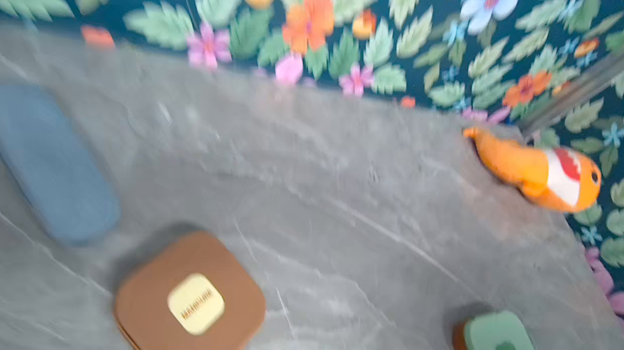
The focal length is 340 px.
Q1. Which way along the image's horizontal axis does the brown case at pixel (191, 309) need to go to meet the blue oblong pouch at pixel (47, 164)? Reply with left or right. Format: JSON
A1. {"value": "left"}

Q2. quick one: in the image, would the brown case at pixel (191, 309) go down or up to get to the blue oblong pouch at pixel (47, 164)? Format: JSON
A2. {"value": "up"}

